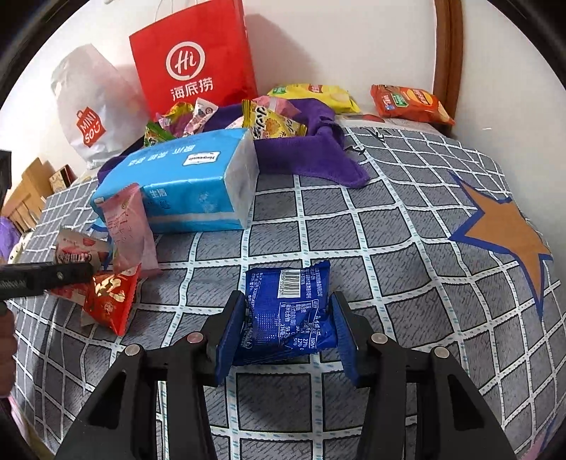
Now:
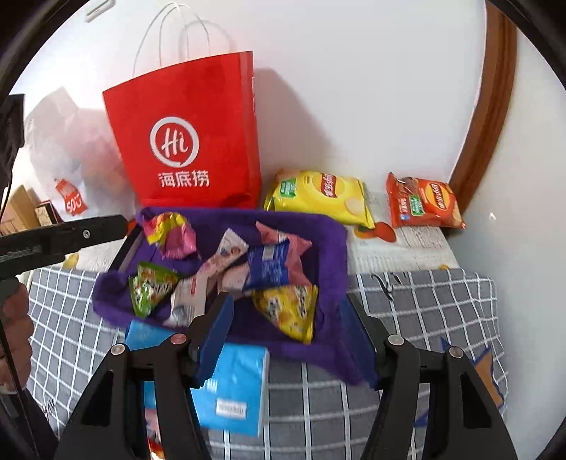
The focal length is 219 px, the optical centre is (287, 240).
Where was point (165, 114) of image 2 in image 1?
[179, 41]
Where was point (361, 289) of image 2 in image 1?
[351, 134]
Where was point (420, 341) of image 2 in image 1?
[424, 169]
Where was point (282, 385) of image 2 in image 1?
[270, 191]
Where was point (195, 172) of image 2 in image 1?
[201, 81]
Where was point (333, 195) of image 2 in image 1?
[320, 92]
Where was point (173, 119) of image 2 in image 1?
[184, 43]
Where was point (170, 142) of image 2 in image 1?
[182, 60]
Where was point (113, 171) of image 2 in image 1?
[131, 99]
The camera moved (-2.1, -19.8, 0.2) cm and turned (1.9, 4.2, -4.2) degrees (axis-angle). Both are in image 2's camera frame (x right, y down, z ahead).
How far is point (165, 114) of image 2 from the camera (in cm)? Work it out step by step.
In image 1: (179, 41)
Lens distortion: too large to triangulate
Estimated depth ≈ 22.6 cm
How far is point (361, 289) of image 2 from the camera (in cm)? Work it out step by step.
In image 1: (351, 134)
Lens distortion: too large to triangulate
Estimated depth ≈ 27.6 cm
